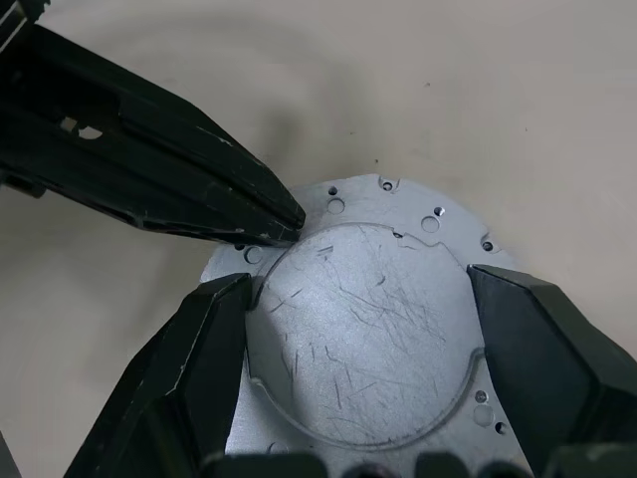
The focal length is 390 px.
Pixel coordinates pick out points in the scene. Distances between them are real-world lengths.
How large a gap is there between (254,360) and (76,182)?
57 mm

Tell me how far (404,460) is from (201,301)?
0.056 m

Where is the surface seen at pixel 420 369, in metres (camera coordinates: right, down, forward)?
(0.024, 0.030, 0.091)

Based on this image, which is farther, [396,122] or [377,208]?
[396,122]

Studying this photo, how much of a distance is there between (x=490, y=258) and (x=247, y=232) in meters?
0.064

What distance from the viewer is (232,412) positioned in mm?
83

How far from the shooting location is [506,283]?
0.272 feet

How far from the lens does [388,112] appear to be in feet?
0.517

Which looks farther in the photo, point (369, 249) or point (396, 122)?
point (396, 122)

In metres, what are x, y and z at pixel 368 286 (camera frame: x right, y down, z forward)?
(0.013, 0.012, 0.099)

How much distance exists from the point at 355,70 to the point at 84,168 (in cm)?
11.9

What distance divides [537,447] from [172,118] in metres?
0.103

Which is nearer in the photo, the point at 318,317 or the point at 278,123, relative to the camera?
the point at 318,317

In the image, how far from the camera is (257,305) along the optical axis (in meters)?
0.100

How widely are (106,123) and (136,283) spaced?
0.058 metres

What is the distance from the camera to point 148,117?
89 mm

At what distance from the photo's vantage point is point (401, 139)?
0.154 metres

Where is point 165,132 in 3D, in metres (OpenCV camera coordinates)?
(-0.035, -0.025, 0.090)

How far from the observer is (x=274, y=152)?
15.3 cm

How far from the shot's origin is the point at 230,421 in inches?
3.19

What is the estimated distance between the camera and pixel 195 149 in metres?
0.092
